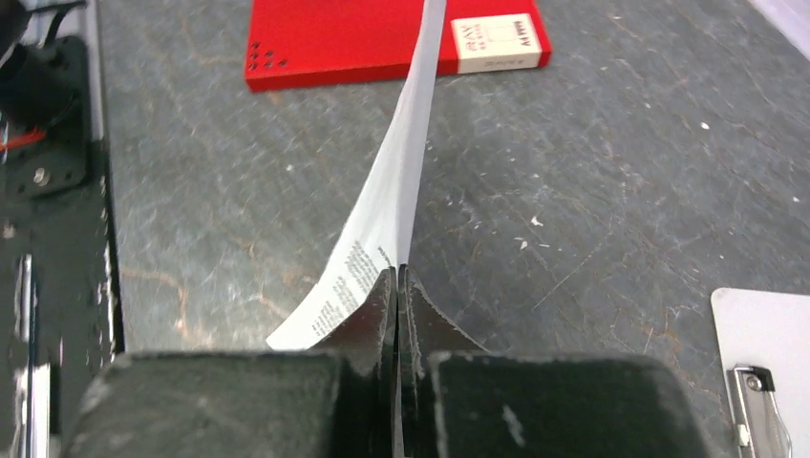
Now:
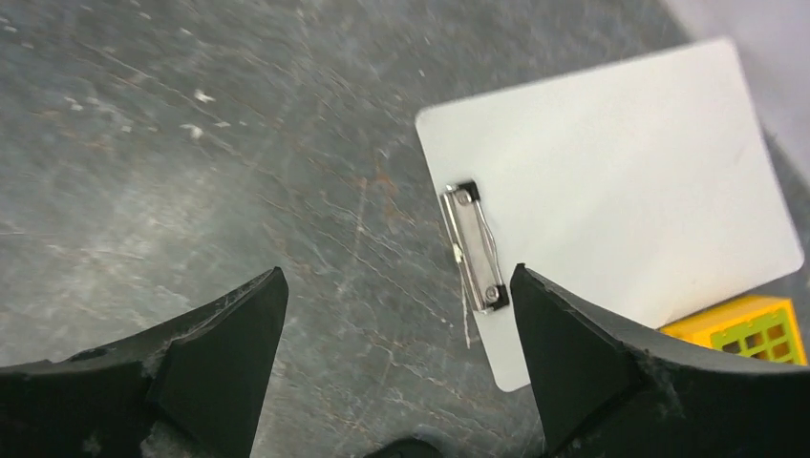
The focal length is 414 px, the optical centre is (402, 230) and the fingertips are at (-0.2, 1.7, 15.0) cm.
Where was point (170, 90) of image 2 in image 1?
[514, 210]
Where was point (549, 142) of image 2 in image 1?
out of view
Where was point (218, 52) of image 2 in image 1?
[555, 195]
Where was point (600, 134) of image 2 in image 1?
out of view
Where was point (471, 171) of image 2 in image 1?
[765, 360]
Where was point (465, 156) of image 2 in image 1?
[761, 345]
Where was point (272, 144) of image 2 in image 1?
[579, 272]
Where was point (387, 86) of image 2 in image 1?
[687, 258]
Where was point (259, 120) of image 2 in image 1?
[573, 251]
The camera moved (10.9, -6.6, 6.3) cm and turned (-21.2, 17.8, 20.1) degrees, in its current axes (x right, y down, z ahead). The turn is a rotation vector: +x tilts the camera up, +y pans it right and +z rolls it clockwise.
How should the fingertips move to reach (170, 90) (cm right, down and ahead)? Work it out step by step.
Match in image 1: (514, 210)
Lens distortion: small
Without the rotation = (514, 210) rotated by (21.2, -17.8, -20.1) degrees = (345, 33)
Parallax in x = 345 - 170 = 175 px
Pixels from centre = 345 - 402 = -57 px
Depth = (focal length * move right - pixels from centre * move ahead) / parallax = (414 * 10.9 - (-57) * 6.3) / 175 = (4512.6 - (-359.1)) / 175 = 4871.7 / 175 = 27.8 cm
Right of the camera ~ -15.8 cm
Down from the camera ~ -9.5 cm
Offset = (right, down, depth) - fingertips = (-15.8, -9.5, 27.8) - (-0.2, 1.7, 15.0) = (-15.6, -11.2, 12.8) cm
Would closing now pinch that exact spot? no
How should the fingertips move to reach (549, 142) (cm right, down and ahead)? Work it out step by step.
Match in image 1: out of view, so can't triangulate
Estimated depth ~ 32.6 cm
Right of the camera = (x - centre x) * depth / focal length = (549 - 402) * 32.6 / 414 = 11.6 cm
Down from the camera = (y - centre y) * depth / focal length = (142 - 230) * 32.6 / 414 = -6.9 cm
Offset = (right, down, depth) - fingertips = (11.6, -6.9, 32.6) - (-0.2, 1.7, 15.0) = (11.8, -8.6, 17.6) cm
Would closing now pinch that exact spot? no
